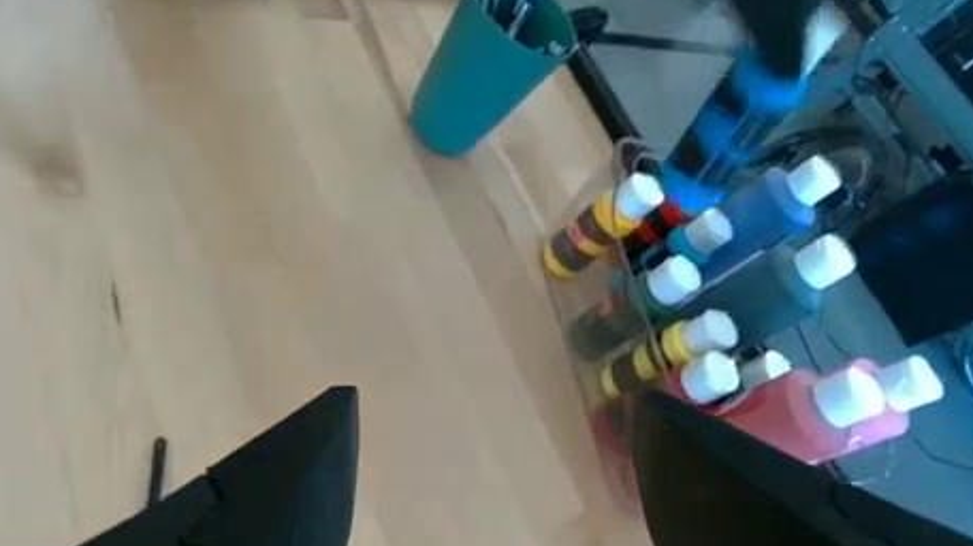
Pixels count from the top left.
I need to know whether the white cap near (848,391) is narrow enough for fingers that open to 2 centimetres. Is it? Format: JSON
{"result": false}
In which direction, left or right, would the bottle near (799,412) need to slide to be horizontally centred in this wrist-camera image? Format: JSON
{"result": "left"}
